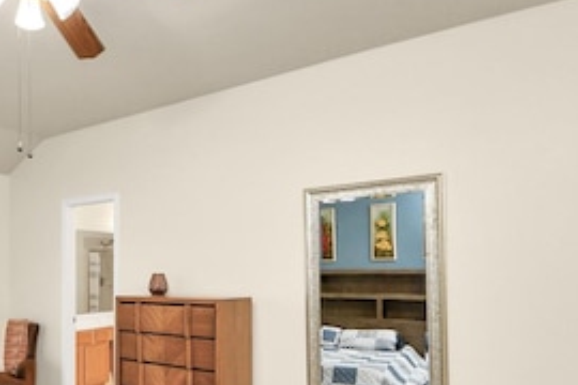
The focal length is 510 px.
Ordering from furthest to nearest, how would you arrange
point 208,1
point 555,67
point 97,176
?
point 97,176, point 555,67, point 208,1

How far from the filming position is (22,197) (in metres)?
4.75

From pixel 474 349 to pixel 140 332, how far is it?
2035 mm

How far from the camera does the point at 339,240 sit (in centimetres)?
345

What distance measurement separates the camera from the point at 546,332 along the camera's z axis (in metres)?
3.02

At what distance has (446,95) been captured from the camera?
11.0 feet

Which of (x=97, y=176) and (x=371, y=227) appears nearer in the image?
(x=371, y=227)

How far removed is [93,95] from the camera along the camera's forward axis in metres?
3.71

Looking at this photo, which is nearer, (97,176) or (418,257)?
(418,257)

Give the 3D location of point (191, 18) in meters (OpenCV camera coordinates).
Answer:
(-0.55, -0.91, 2.83)

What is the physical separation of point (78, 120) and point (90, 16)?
1806mm

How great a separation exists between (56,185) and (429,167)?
3.17 meters

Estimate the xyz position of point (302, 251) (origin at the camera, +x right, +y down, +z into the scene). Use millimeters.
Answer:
(42, 401, 3515)

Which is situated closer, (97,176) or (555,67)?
(555,67)

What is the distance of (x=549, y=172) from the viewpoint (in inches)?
123

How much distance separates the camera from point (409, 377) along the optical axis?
323 cm

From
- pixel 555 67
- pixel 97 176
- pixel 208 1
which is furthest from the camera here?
pixel 97 176

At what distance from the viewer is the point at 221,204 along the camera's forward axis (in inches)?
150

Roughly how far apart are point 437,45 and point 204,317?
2076 mm

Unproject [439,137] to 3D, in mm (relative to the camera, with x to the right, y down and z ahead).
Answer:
(758, -272, 3335)

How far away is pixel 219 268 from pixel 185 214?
0.51m

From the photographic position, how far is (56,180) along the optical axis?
455 cm

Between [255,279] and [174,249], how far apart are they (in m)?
0.74
